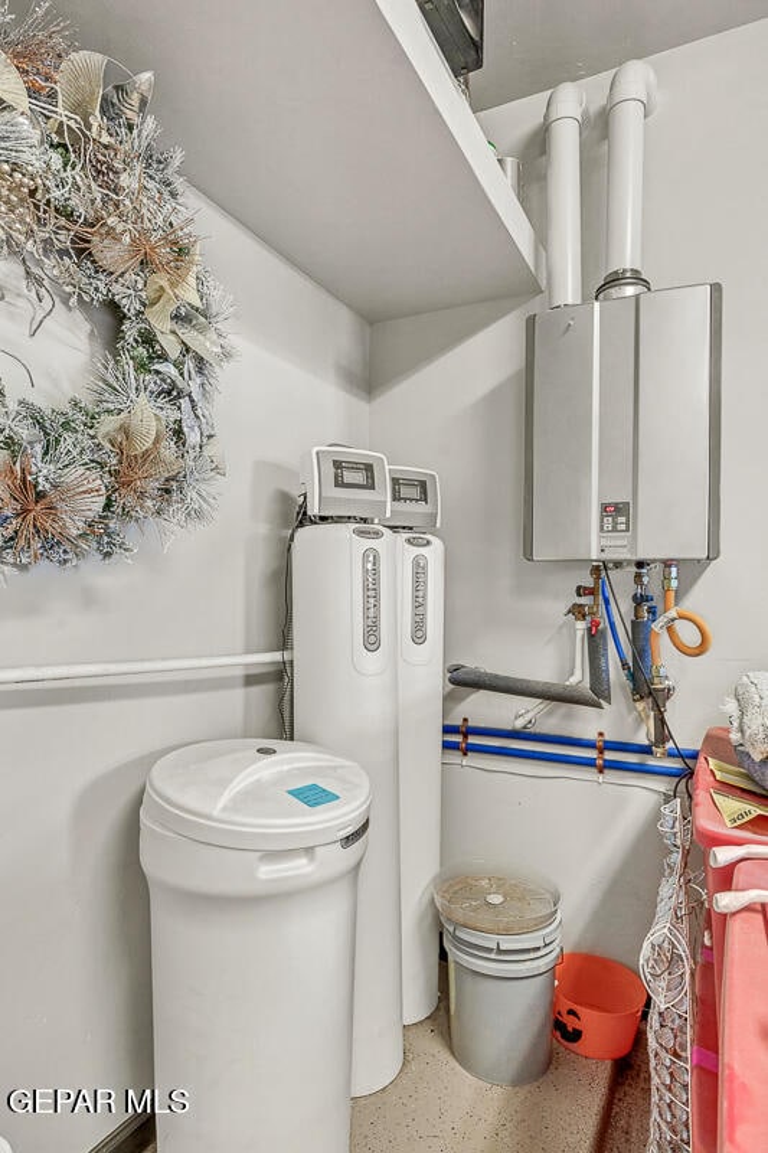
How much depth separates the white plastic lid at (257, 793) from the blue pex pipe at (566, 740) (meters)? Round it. 0.7 m
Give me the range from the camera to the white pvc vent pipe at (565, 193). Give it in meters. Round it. 2.0 m
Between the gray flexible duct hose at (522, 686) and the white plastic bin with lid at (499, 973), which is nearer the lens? The white plastic bin with lid
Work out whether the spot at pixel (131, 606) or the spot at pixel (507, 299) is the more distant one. The spot at pixel (507, 299)
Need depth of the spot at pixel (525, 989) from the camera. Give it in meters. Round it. 1.8 m
